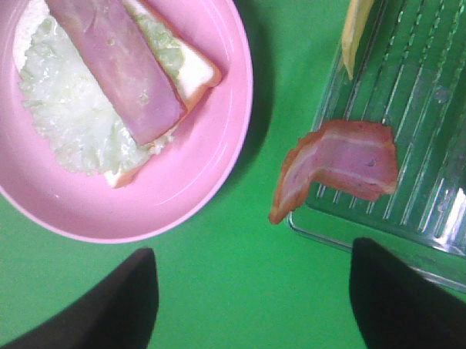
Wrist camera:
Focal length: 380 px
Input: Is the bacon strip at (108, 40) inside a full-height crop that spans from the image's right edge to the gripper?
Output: no
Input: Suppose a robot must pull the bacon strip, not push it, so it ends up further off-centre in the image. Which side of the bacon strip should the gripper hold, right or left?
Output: left
